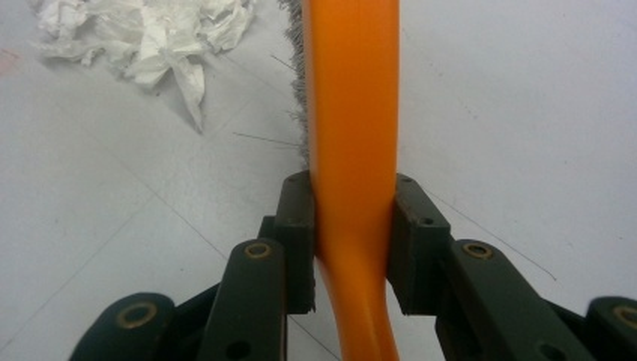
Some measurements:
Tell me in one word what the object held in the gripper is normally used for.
Cleaning
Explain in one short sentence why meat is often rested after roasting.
Resting lets the juices settle back into the meat so it stays moist when cut.
The handle at [353, 136] from point [328, 269], distance?
39 mm.
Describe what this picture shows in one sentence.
A black two-fingered gripper holds an orange brush with grey bristles above a pale, marked surface, with crumpled white tissue or paper at the top left.
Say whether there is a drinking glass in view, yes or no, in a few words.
No, there isn't one.
Camera-to-point [340, 164] range?
85 mm.
